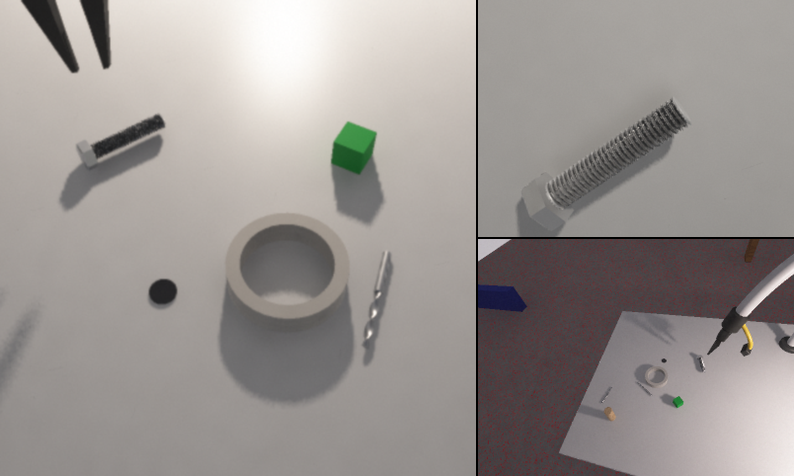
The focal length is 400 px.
Prompt: depth check: point <633, 230> vs point <562, 67>, which is farther
Response: point <633, 230>

Prompt: Depth to point <528, 94>, please. Measure in cm. A rough figure will do.
Response: 18

Prompt: Looking at this photo, what's the depth of point <631, 99> (cm)? A rough figure will do.
Response: 19

Prompt: If I'm looking through this camera, how far away is the bolt at <600, 165> (cm)? A rough figure will do.
Response: 18

Prompt: Camera-to-point <547, 218> range (cm)? A rough figure will do.
Response: 19

Prompt: How much distance lies between point <631, 99> and the bolt at <600, 165>, point to point (cm)? A rough figure will do.
Response: 3

Prompt: Along the viewing direction, how far away is point <538, 111> (cm)? A rough figure will do.
Response: 18

